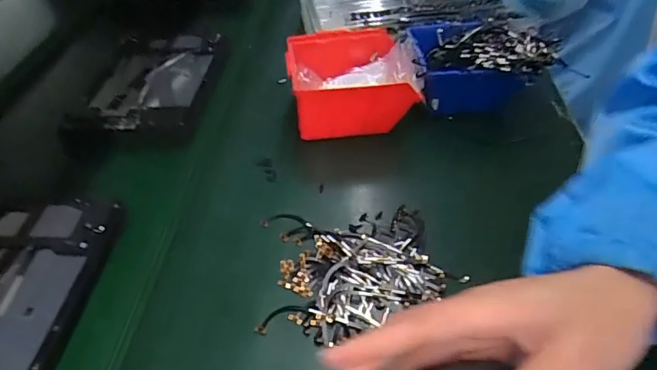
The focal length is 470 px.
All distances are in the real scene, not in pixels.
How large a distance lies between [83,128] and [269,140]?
0.684 feet

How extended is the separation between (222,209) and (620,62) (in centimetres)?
77.7

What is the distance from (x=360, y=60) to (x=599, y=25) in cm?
47.4

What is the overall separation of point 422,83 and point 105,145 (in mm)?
346

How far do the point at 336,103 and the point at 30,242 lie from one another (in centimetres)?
31.2

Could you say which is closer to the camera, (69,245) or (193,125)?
(69,245)

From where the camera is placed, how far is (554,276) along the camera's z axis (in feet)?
0.77

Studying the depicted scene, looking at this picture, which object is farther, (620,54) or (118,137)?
(620,54)

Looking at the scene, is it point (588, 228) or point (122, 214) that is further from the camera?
point (122, 214)

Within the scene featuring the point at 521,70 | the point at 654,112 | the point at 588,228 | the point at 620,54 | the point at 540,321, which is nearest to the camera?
the point at 540,321

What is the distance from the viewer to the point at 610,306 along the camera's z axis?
0.21m

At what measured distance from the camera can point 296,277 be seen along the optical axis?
38.3 cm

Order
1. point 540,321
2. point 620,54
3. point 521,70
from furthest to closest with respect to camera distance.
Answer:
1. point 620,54
2. point 521,70
3. point 540,321

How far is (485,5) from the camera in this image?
0.63m

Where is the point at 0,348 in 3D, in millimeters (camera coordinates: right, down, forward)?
(-239, 119, 324)

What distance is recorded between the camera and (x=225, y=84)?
568mm

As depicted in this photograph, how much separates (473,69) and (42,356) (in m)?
0.46

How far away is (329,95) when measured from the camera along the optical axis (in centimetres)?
47.6

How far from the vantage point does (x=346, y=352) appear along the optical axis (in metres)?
0.20

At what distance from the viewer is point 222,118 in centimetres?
54.0

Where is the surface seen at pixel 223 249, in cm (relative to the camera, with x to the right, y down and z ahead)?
(-9.2, 5.6, 40.4)

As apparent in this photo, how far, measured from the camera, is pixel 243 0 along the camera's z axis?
763 millimetres

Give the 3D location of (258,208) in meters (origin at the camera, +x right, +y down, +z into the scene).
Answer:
(-0.082, 0.028, 0.545)
